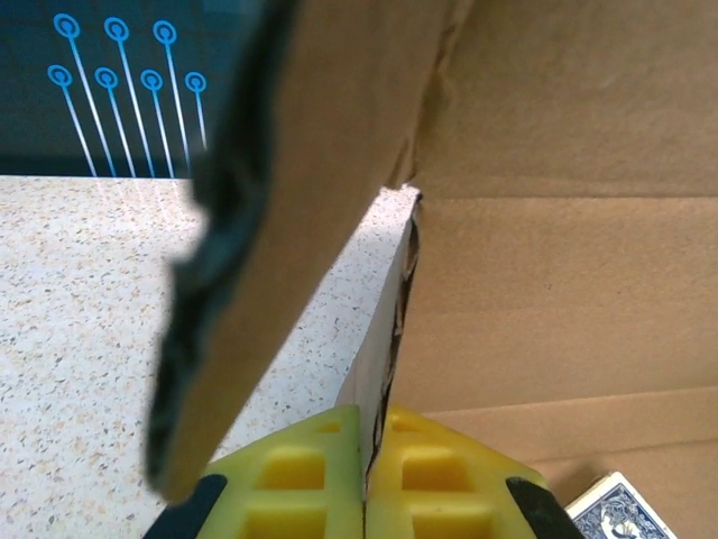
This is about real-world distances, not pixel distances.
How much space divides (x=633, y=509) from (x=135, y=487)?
0.815ft

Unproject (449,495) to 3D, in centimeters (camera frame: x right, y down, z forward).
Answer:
(1.2, 3.1, 5.8)

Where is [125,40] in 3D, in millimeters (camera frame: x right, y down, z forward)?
(-191, -186, 354)

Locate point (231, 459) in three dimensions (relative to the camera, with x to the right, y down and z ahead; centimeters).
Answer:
(-2.0, 3.0, 6.8)

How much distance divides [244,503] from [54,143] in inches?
18.23

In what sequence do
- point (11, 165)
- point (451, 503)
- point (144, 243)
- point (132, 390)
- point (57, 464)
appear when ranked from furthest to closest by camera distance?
point (11, 165) > point (144, 243) > point (132, 390) > point (57, 464) > point (451, 503)

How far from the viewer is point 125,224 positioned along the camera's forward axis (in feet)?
1.201

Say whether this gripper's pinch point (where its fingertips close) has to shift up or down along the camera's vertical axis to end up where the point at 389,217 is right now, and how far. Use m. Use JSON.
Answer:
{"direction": "up", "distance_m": 0.082}

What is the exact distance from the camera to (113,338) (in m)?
0.285

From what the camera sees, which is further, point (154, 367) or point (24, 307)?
point (24, 307)

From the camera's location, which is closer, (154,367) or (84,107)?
(154,367)

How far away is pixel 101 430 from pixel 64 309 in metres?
0.103

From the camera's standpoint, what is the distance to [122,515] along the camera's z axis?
21.3 centimetres

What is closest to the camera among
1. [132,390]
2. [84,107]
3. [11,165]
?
[132,390]

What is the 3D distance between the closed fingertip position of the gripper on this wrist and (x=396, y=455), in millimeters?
25

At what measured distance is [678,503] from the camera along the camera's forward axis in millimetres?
238

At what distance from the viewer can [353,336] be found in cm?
30.5

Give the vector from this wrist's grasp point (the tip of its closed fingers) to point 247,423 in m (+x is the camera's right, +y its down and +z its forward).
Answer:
(-0.066, 0.056, 0.159)

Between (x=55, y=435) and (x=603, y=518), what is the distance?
0.286 m

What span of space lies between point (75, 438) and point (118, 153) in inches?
11.15

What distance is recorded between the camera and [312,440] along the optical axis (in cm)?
7.4

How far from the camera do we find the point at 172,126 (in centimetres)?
40.6

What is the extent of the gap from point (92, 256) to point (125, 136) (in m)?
0.135

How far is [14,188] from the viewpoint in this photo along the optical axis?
38.7cm

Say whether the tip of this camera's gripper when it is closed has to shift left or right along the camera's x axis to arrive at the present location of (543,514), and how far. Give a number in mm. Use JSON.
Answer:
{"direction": "right", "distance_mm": 22}

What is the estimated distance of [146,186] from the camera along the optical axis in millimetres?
406
